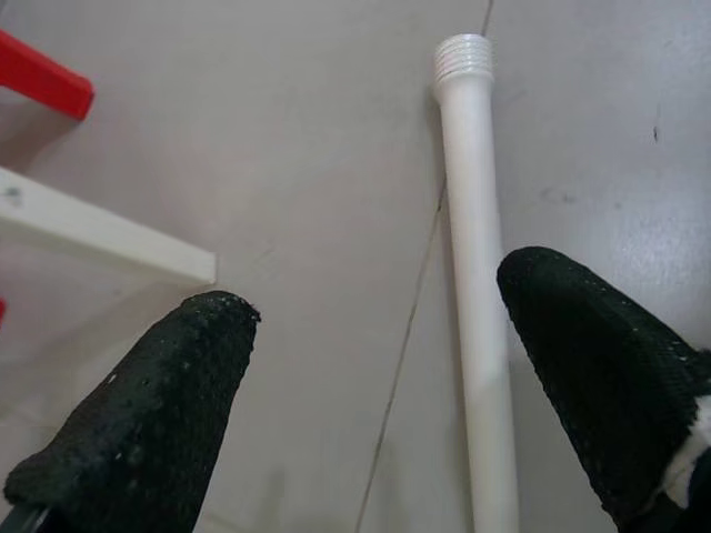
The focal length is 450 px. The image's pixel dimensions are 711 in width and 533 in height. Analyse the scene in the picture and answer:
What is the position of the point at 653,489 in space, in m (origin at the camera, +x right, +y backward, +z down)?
(0.039, -0.061, 0.029)

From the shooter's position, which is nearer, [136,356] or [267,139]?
[136,356]

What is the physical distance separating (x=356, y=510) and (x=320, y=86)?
379 millimetres

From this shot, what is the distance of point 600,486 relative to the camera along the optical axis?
0.072m

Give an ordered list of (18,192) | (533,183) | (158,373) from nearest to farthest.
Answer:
(158,373) → (18,192) → (533,183)

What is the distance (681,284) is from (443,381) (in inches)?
6.90

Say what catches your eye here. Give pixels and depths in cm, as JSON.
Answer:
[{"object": "threaded table leg", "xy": [477, 267], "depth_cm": 33.4}]

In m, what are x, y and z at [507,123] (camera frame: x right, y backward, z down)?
(0.114, -0.363, -0.117)

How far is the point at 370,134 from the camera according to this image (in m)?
0.407

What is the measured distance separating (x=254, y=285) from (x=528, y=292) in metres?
0.350

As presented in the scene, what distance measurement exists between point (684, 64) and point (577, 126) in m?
0.083

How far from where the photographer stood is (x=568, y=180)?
0.338 metres

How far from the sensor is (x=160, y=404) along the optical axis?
6.3 cm

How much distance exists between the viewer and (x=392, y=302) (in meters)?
0.369

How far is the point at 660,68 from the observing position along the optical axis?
338 millimetres

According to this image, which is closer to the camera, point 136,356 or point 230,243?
point 136,356

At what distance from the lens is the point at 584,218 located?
1.077ft

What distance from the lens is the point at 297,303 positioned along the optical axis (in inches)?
15.65
